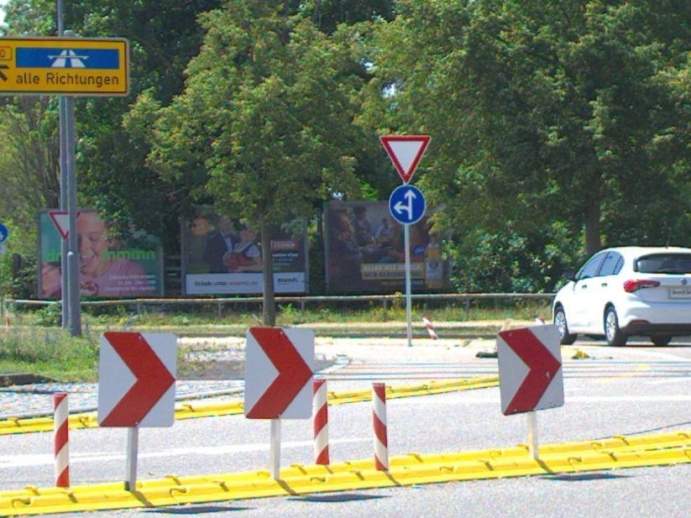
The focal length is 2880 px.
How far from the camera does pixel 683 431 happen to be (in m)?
20.8

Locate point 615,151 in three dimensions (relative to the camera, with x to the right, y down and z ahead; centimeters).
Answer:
(558, -221, 5951)

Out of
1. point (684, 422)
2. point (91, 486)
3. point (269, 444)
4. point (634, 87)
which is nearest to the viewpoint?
point (91, 486)

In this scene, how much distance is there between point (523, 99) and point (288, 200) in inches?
406

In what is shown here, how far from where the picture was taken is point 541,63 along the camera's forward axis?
200 feet

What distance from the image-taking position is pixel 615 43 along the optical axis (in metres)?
59.7

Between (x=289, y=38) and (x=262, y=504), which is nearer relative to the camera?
(x=262, y=504)

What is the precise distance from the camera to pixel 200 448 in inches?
739

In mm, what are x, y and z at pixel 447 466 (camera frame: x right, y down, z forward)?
(600, 1216, 16990)

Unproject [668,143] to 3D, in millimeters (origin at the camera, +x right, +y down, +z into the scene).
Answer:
(6790, -2427, 60346)

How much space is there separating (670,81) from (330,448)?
41.6m

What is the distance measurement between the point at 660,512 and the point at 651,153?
45044mm

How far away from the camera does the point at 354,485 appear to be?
16306mm

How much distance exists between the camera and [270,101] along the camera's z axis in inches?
2665

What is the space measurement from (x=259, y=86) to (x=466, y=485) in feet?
170

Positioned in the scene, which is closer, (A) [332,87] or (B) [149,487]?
(B) [149,487]

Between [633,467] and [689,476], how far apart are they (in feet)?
1.27

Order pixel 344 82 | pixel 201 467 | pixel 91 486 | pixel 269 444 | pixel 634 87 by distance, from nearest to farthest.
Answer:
1. pixel 91 486
2. pixel 201 467
3. pixel 269 444
4. pixel 634 87
5. pixel 344 82

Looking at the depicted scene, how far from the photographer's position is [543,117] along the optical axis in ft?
196

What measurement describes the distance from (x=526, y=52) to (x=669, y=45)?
9.99 feet

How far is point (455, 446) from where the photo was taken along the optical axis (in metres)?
19.3

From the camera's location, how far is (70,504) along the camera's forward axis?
1489 centimetres
